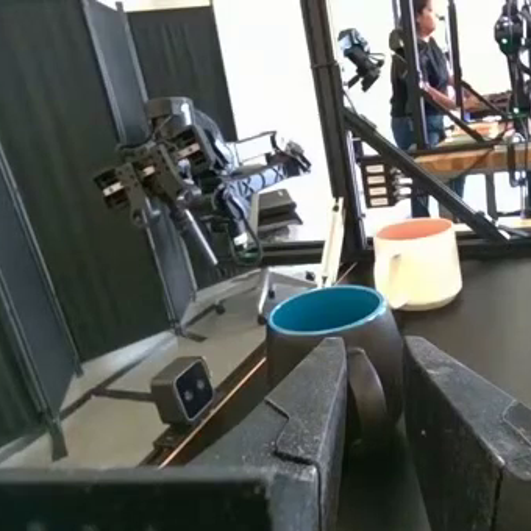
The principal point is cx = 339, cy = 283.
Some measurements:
quick one: x, y, z of the cup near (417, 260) from the camera in m? axes x right, y forward, z up. 0.082, 0.516, 0.023
